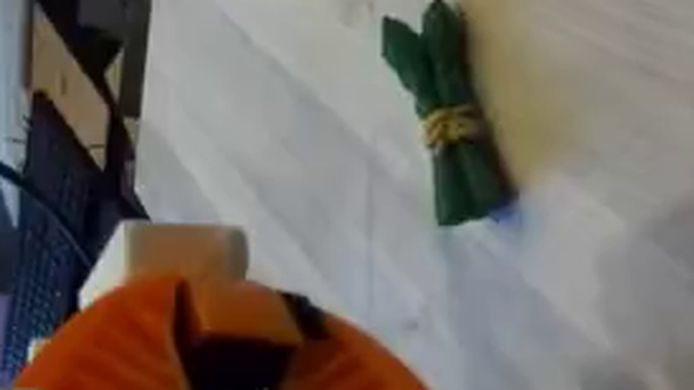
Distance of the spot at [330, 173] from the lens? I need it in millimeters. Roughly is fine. 523
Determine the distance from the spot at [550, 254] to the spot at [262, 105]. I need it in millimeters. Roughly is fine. 284
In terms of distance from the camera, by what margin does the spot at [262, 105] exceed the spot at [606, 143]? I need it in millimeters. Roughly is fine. 263
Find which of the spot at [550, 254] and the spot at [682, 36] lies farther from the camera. spot at [550, 254]
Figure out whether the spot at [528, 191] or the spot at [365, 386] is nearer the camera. spot at [365, 386]
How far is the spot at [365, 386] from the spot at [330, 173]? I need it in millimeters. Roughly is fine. 356
